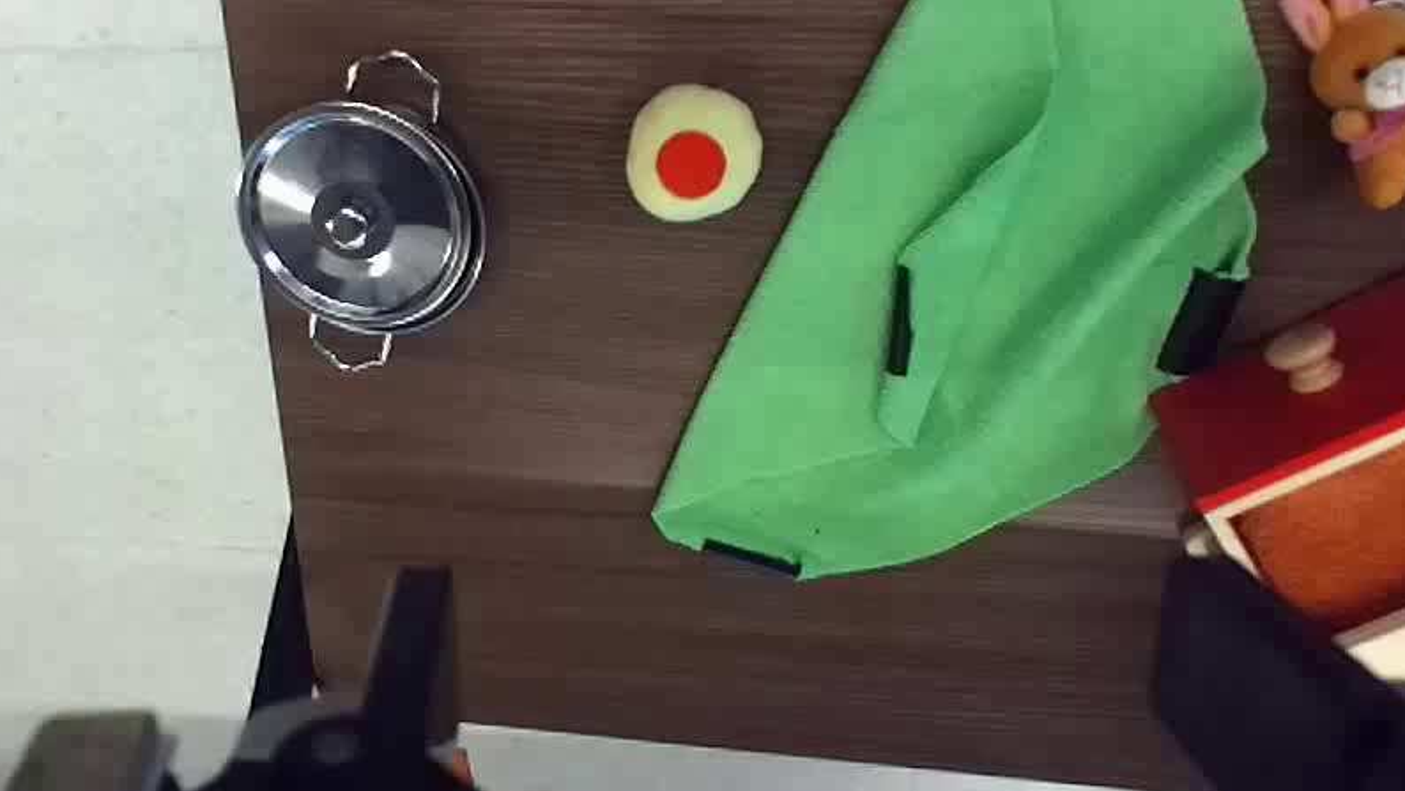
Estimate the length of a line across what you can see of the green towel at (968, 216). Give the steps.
Actual size ≈ 16.8 cm
Endpoints: (828, 144), (1189, 330)
Size in the image = √((1189 − 828)² + (330 − 144)²) = 406 px
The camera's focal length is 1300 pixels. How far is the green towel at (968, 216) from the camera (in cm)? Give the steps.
Distance = focal length × actual size ÷ size in the image = 1300 × 16.8 ÷ 406 = 53.8 cm
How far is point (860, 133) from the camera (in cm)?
51.9
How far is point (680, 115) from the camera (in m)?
0.513
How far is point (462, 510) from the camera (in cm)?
64.9
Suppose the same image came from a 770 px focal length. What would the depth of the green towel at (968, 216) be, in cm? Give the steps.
Distance = focal length × actual size ÷ size in the image = 770 × 16.8 ÷ 406 = 31.9 cm
